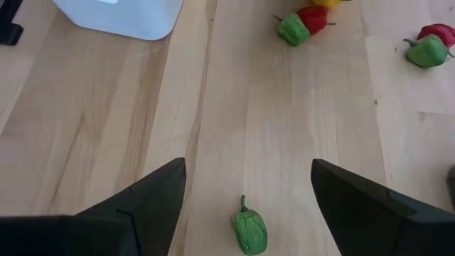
required TCP move to reach the small green pepper @ (x=427, y=53) ... 8.4 inches to the right, 1.8 inches up, 7.0 inches forward
